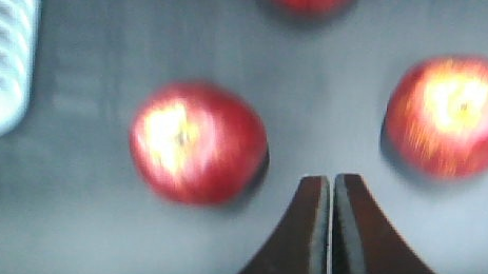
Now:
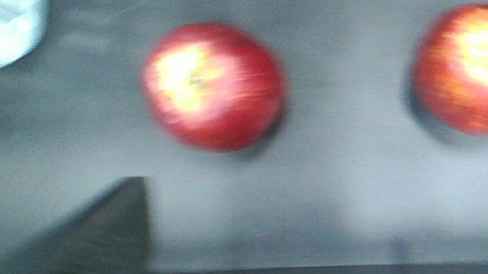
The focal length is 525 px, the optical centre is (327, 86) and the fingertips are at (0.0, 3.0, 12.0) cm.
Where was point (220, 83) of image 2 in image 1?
[203, 140]
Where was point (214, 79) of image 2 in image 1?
[197, 136]
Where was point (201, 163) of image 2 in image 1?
[185, 219]
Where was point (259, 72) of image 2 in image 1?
[240, 128]
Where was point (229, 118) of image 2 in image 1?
[211, 173]
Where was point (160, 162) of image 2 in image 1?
[146, 220]
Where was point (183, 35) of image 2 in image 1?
[167, 96]
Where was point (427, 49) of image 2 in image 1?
[400, 100]
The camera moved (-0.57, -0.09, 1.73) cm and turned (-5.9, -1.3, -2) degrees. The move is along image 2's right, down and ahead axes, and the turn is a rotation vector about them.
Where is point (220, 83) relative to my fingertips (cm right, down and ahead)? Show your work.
Same point in image 1: (203, 140)
Lens distortion: small
Without the rotation = (203, 140) rotated by (5.9, 1.3, 2) degrees = (215, 82)
Shift in x = 215 - 220 = -5 px, too small to triangulate
Estimated depth ~ 25.8 cm
Right of the camera = (x - centre x) * depth / focal length = (220 - 327) * 25.8 / 525 = -5.3 cm
Down from the camera = (y - centre y) * depth / focal length = (83 - 86) * 25.8 / 525 = -0.1 cm
From the fingertips = (right, down, depth) - fingertips = (-5.3, -0.1, 25.8) - (0.0, 3.0, 12.0) = (-5.3, -3.1, 13.8) cm
Would closing now pinch that exact spot? no
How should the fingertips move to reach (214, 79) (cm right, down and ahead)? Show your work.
Same point in image 1: (197, 136)
Lens distortion: small
Without the rotation = (197, 136) rotated by (5.9, 1.3, 2) degrees = (209, 77)
Shift in x = 209 - 214 = -5 px, too small to triangulate
Estimated depth ~ 25.8 cm
Right of the camera = (x - centre x) * depth / focal length = (214 - 327) * 25.8 / 525 = -5.6 cm
Down from the camera = (y - centre y) * depth / focal length = (79 - 86) * 25.8 / 525 = -0.3 cm
From the fingertips = (right, down, depth) - fingertips = (-5.6, -0.3, 25.8) - (0.0, 3.0, 12.0) = (-5.6, -3.3, 13.8) cm
Would closing now pinch that exact spot? no
